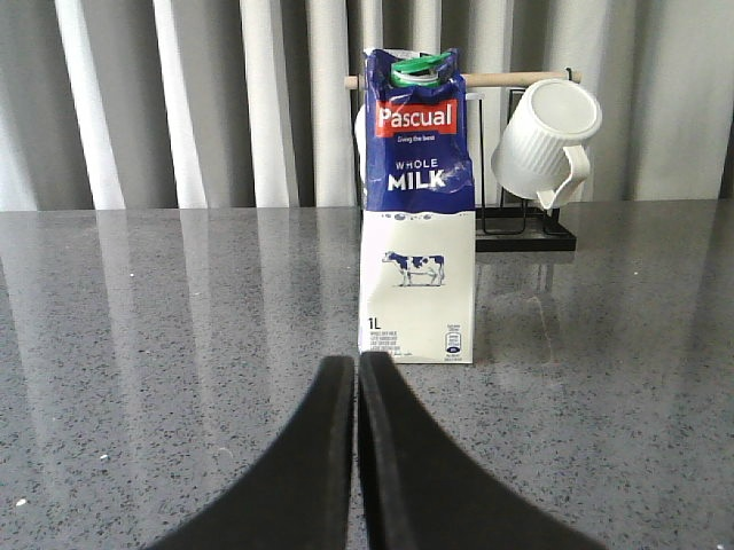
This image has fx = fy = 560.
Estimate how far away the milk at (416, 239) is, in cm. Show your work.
Real size ≈ 19.3 cm
Edges: (415, 54), (417, 362)
Size in the image = √((417 − 415)² + (362 − 54)²) = 308 px
Distance = focal length × real size ÷ size in the image = 560 × 19.3 ÷ 308 = 35.1 cm
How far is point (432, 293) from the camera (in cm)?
35.2
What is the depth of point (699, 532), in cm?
24.4
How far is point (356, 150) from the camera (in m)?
0.741
